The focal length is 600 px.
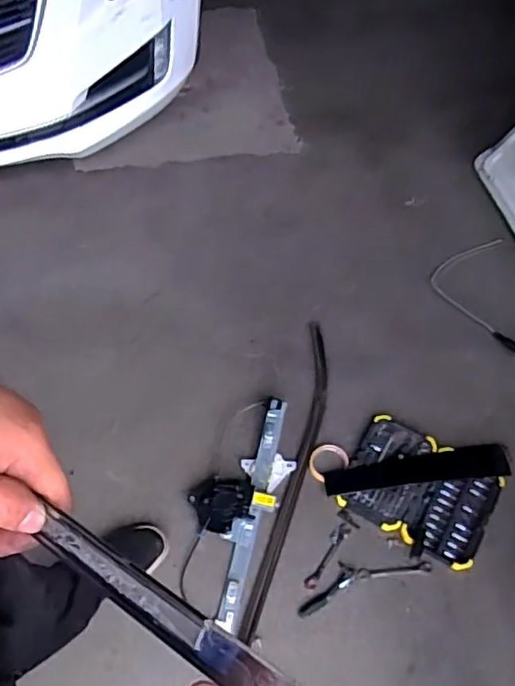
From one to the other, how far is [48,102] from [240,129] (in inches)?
27.82

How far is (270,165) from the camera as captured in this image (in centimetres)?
198.2

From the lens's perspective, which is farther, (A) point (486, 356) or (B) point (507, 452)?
(A) point (486, 356)

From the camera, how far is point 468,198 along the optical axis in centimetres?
192.6

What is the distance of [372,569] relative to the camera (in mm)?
1281

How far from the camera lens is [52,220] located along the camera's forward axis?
1.798 metres

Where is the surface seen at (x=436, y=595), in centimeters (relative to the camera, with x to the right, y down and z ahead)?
(36.9, 52.8, 125.9)

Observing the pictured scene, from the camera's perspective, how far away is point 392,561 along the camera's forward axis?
129.0 centimetres

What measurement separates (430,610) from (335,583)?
195 mm

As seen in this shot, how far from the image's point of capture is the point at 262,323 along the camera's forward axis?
5.340 ft

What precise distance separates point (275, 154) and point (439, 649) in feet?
4.922

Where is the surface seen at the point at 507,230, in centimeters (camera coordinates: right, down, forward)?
(70.9, -31.9, 182.7)

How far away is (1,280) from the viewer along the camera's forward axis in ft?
5.566

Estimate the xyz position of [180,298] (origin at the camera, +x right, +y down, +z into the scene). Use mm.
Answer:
(-226, -126, 1711)

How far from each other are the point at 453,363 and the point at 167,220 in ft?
3.056

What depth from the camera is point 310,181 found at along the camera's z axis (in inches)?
75.51

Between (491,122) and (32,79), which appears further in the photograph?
(491,122)

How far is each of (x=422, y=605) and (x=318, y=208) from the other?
114.4 cm

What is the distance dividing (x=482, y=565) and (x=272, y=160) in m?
1.346

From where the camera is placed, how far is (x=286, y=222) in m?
1.840

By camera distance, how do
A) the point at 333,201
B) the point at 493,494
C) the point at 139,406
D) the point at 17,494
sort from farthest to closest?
the point at 333,201
the point at 139,406
the point at 493,494
the point at 17,494

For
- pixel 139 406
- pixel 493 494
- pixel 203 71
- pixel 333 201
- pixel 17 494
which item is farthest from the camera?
pixel 203 71
